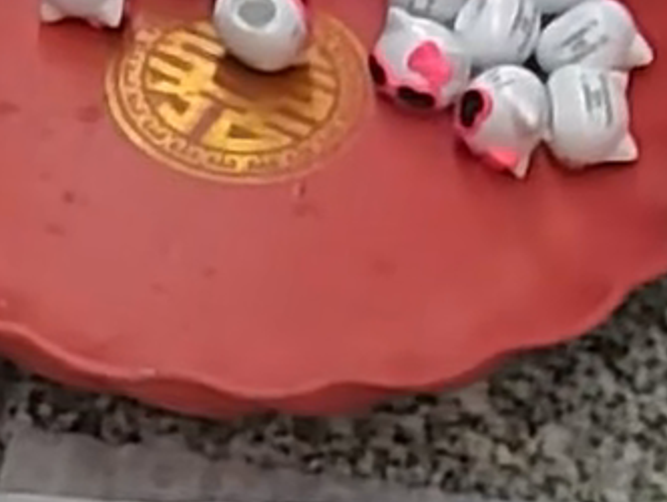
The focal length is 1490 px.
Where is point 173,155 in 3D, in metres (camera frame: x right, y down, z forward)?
(-0.041, -0.024, 0.377)

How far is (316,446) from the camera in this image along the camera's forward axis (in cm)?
33.0

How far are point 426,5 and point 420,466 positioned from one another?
12.7 centimetres

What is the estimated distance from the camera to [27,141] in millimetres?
376

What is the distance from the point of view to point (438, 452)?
1.093 ft

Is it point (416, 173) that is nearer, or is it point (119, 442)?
point (119, 442)

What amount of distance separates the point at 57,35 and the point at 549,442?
0.558ft

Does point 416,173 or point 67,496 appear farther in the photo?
point 416,173

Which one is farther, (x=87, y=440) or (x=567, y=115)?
(x=567, y=115)

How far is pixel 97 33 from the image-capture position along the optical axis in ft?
1.311

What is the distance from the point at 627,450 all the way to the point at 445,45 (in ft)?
0.372

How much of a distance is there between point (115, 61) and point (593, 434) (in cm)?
15.7

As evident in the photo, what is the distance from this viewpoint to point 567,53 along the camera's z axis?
1.273ft

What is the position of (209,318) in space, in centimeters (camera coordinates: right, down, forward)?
(-2.9, 1.6, 34.9)

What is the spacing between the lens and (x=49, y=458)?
0.321m

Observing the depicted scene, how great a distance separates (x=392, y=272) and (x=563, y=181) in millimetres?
54

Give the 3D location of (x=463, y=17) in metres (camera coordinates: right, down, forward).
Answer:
(0.034, -0.062, 0.394)

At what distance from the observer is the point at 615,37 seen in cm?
38.8

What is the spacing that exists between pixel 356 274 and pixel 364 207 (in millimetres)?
21

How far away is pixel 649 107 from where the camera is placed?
0.388 m

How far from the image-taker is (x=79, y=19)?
398mm
